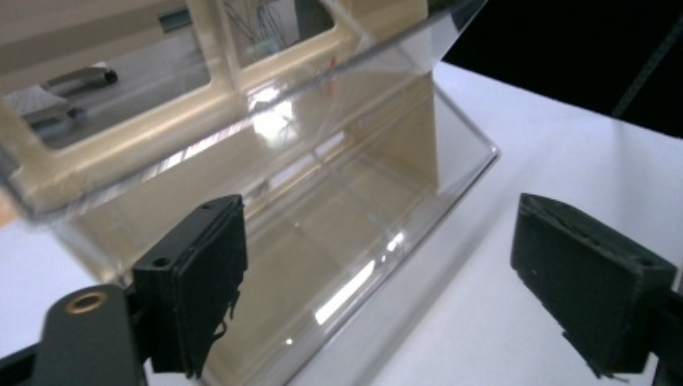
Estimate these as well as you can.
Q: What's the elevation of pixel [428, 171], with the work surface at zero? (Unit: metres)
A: 0.017 metres
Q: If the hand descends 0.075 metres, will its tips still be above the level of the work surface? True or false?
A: True
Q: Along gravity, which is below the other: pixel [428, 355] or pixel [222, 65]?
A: Pixel [428, 355]
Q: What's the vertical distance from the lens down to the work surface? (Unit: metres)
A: 0.266 metres
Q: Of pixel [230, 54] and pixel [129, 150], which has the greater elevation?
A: Pixel [230, 54]
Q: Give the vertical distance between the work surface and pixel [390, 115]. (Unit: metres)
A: 0.064 metres
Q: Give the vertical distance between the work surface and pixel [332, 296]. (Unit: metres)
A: 0.000 metres
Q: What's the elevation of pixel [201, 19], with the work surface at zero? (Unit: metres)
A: 0.184 metres
